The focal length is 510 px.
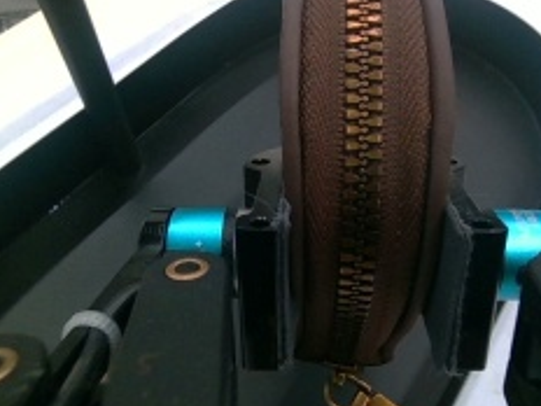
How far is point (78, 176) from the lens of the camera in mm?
197

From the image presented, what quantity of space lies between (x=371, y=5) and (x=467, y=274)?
0.149 feet

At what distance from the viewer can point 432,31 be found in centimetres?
8.1

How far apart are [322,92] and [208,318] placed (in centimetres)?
3.9

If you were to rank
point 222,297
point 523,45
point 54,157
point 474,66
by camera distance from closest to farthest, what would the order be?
point 222,297, point 54,157, point 523,45, point 474,66

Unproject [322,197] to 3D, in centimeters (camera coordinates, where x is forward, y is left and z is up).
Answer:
(8.3, -0.9, 0.1)

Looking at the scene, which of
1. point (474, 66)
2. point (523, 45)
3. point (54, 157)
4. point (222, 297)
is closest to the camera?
point (222, 297)

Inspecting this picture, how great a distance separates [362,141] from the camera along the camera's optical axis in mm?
80

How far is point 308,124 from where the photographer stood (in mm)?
82

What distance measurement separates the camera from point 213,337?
0.198 feet

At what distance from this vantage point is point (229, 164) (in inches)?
8.14

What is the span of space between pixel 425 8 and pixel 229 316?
0.059 meters

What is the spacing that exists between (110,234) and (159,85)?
0.210ft

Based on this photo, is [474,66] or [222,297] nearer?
[222,297]

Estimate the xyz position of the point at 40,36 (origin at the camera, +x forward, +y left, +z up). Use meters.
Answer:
(0.288, 0.128, 0.093)

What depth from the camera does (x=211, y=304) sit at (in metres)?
0.066

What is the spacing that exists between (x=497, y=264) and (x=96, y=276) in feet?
0.469

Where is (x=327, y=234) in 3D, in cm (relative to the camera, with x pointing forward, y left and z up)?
(8.5, -1.0, -0.5)

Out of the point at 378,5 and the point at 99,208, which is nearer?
the point at 378,5

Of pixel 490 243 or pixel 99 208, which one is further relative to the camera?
pixel 99 208

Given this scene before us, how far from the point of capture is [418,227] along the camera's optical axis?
8.5cm

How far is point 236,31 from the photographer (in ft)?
0.745

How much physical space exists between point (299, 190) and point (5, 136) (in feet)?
0.669
